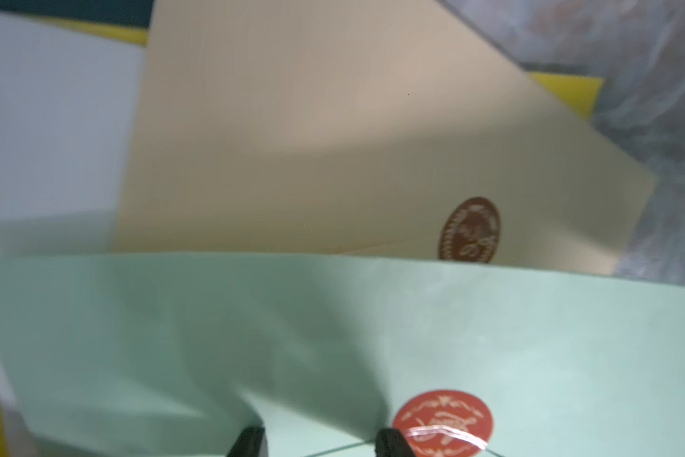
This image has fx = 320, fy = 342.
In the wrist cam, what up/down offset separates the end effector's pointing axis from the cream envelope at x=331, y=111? Up 82 millimeters
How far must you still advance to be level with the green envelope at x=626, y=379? 15 millimeters
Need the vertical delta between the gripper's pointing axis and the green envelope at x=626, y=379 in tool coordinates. Up 8 millimeters
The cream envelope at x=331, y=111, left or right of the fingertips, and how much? Right 3 millimeters
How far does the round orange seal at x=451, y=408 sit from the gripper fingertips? 50 millimeters
